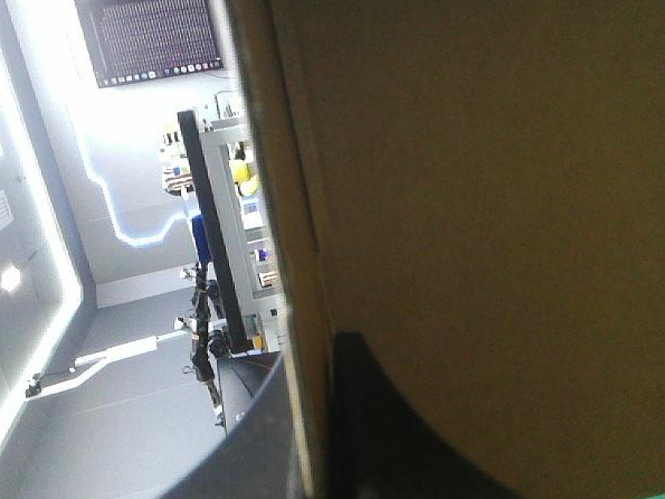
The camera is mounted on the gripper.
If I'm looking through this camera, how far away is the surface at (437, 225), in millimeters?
Estimated at 137 mm.
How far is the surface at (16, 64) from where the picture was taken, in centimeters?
Roughly 388.5 cm from the viewpoint.
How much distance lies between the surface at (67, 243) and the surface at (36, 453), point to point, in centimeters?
That's roughly 163.4 cm.
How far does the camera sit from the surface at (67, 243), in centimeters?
I'd estimate 435.5 cm.
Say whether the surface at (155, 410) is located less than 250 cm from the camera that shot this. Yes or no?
no
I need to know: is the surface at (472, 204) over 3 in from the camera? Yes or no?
yes
